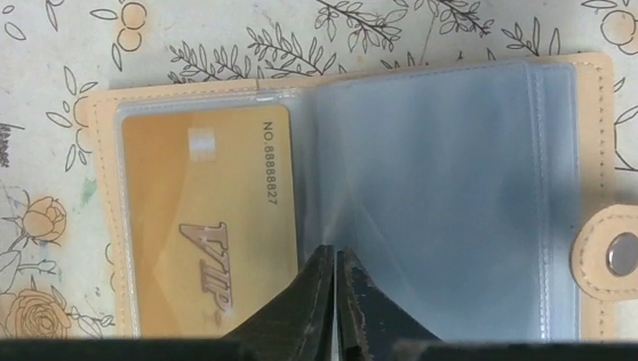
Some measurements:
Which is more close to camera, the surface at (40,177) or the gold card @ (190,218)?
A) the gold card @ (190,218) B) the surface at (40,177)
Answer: A)
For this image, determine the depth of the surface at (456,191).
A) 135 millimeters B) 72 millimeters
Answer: A)
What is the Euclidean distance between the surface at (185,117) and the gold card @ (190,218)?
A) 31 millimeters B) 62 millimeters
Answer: A)
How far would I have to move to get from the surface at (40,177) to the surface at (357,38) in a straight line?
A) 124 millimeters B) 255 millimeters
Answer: A)
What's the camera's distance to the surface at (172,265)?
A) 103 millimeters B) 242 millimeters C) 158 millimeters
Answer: C)
